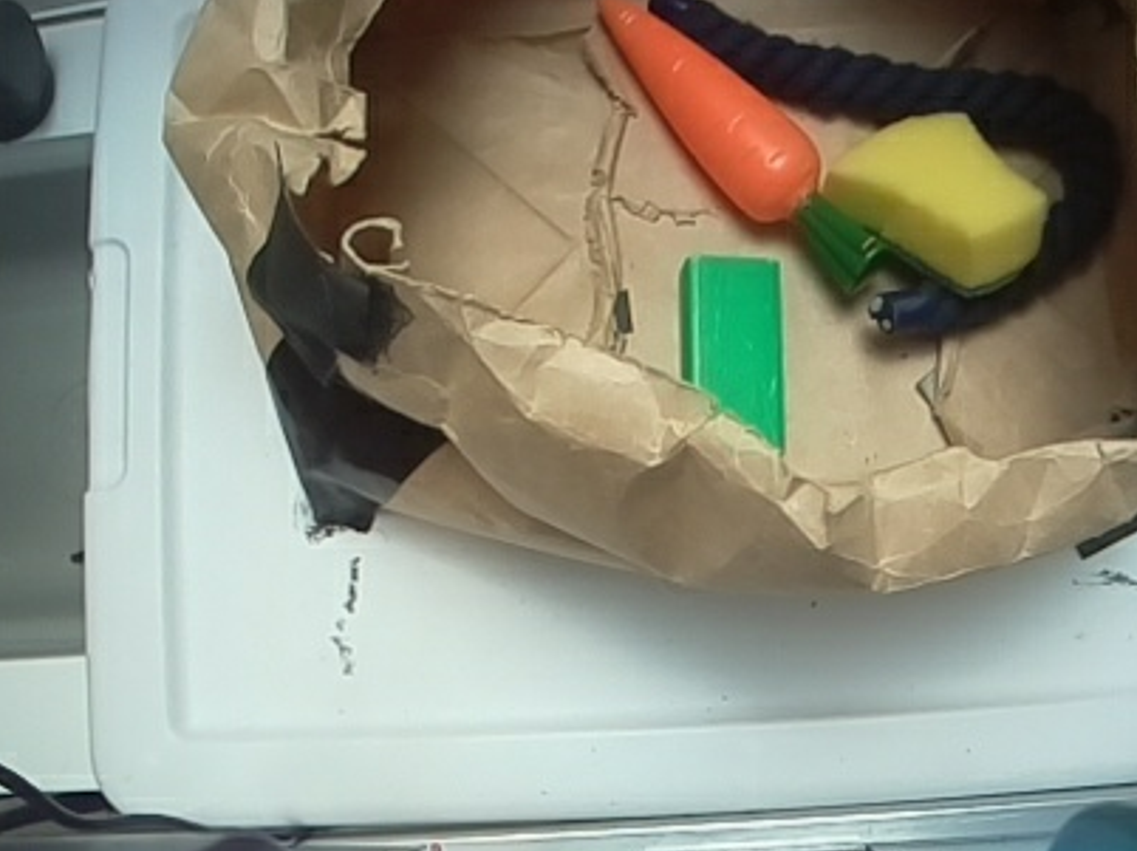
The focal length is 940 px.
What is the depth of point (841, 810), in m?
0.288
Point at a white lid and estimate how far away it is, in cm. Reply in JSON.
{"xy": [725, 665], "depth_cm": 29.0}
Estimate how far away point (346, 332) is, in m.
0.192
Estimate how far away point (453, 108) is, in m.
0.298
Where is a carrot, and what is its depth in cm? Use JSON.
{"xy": [714, 106], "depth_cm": 28.2}
